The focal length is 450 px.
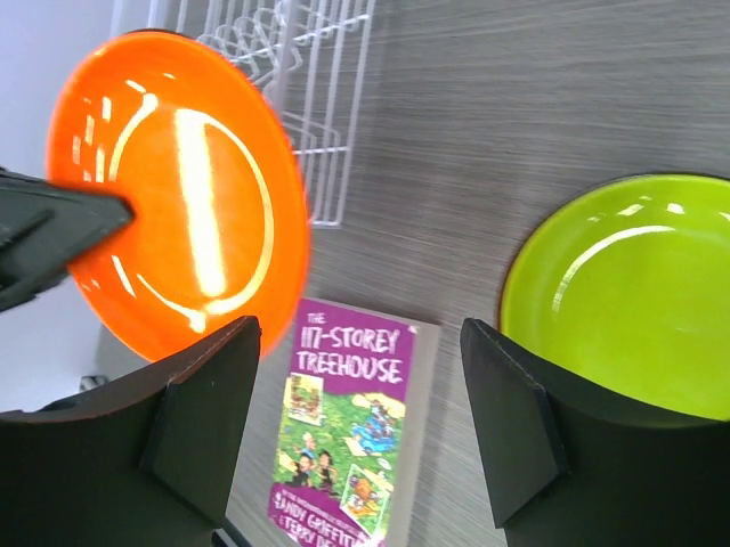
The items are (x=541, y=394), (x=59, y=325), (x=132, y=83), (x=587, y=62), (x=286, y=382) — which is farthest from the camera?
(x=59, y=325)

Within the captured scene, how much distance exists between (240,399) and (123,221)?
0.472ft

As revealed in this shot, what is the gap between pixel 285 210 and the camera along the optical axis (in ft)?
0.60

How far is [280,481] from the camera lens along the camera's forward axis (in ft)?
1.25

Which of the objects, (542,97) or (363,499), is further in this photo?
(363,499)

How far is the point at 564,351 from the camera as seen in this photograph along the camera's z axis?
25.7 cm

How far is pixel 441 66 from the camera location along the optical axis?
338mm

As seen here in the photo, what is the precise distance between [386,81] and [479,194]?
0.452 ft

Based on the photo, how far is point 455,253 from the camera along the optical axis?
0.32 meters

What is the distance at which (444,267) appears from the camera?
0.32 metres

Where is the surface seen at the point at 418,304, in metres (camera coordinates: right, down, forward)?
(0.038, 0.024, 0.335)

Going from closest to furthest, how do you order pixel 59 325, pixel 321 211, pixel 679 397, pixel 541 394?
1. pixel 541 394
2. pixel 679 397
3. pixel 321 211
4. pixel 59 325

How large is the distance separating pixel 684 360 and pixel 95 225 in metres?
0.30

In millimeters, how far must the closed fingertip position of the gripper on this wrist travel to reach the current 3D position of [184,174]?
122

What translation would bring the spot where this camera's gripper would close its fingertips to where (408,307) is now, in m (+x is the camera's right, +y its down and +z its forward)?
(0.035, 0.008, 0.191)

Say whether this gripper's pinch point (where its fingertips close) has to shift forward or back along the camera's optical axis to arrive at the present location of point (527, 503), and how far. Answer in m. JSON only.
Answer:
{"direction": "back", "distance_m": 0.060}

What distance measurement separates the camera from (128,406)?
0.07 meters

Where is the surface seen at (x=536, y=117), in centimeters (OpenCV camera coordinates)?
(11.0, -10.1, 28.8)

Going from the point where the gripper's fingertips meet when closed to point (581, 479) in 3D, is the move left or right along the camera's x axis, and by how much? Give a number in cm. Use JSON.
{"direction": "right", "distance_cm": 3.5}

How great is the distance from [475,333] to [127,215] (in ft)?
0.60

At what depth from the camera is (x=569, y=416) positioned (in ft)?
0.23

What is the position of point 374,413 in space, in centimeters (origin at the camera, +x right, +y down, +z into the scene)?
(0.6, 10.0, 31.9)

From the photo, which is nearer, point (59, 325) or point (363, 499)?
point (363, 499)

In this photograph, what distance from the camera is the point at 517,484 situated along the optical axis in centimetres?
9.5

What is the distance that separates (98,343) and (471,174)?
67.8 cm

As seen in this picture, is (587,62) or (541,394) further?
(587,62)

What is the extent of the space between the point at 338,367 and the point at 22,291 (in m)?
0.21
